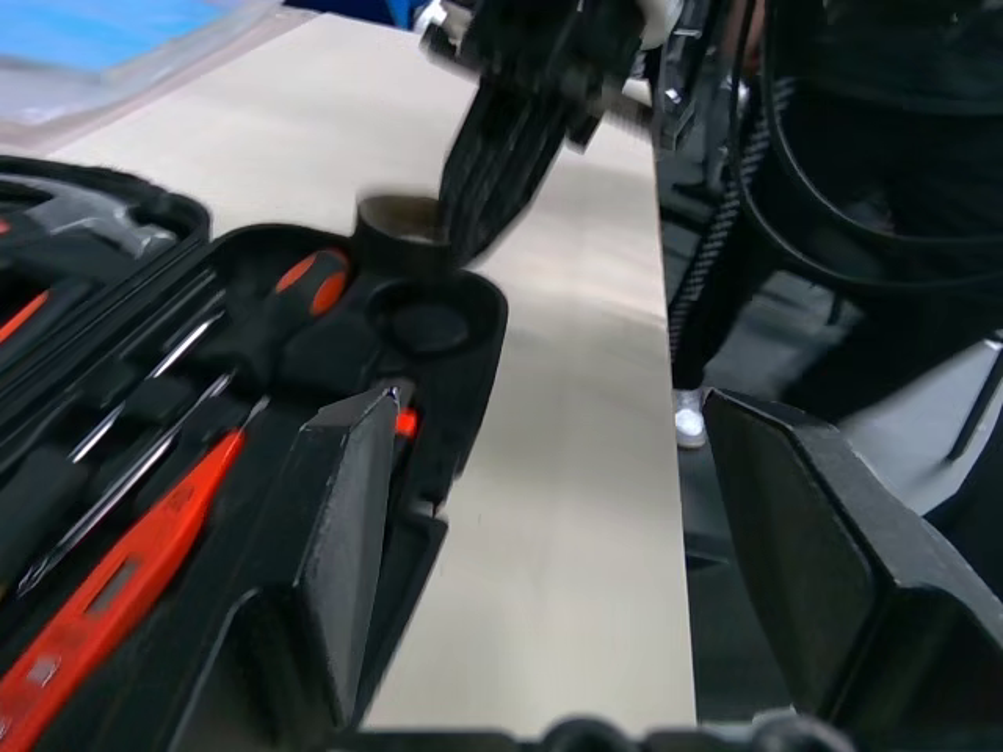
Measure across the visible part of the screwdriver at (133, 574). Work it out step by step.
Real size ≈ 1.8 cm
Edges: (109, 553), (159, 596)
Apparent size = √((159 - 109)² + (596 - 553)²) = 66 px
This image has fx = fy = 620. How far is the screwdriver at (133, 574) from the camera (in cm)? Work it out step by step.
Distance from the camera = focal length × real size / apparent size = 620 × 1.8 / 66 = 16.9 cm
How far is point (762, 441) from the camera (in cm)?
8.3
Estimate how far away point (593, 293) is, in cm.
35.3
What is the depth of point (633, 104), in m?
0.253
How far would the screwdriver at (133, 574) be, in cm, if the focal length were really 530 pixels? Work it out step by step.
Distance from the camera = focal length × real size / apparent size = 530 × 1.8 / 66 = 14.5 cm
